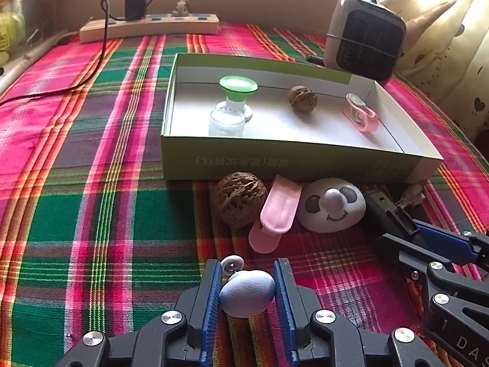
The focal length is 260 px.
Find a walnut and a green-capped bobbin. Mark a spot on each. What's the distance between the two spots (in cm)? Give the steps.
Walnut: at (303, 98), depth ≈ 23.3 cm
Green-capped bobbin: at (238, 91), depth ≈ 19.7 cm
Gap across the image ≈ 6.1 cm
Depth gap = 23.3 - 19.7 = 3.6 cm
Distance = √(gap across the image² + depth gap²) = √(6.1² + 3.6²) = 7.1 cm
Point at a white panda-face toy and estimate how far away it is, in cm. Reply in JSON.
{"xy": [332, 204], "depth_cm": 15.3}
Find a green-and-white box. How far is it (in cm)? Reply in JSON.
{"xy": [289, 162], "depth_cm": 16.8}
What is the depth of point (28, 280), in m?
0.107
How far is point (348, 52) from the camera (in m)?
0.315
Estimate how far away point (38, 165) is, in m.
0.158
